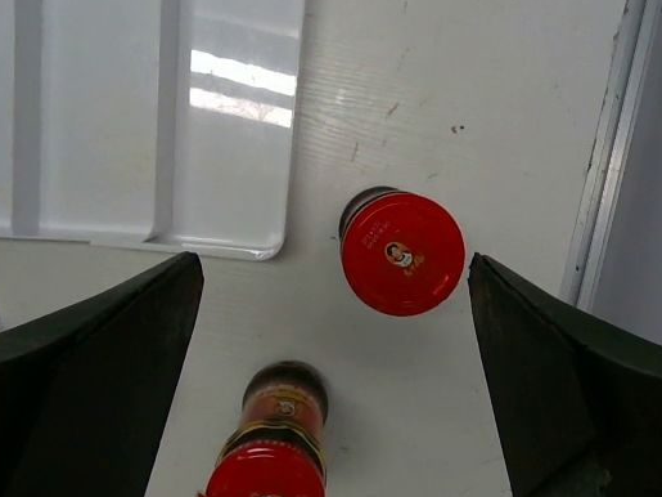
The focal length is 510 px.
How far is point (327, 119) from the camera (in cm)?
39.2
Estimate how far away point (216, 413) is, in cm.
40.7
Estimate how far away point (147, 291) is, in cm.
11.0
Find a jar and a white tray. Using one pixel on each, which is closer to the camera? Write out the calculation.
Jar: pixel (402, 245), depth ≈ 26.7 cm
White tray: pixel (122, 26), depth ≈ 37.5 cm
Compare the depths: 26.7 < 37.5
Answer: jar
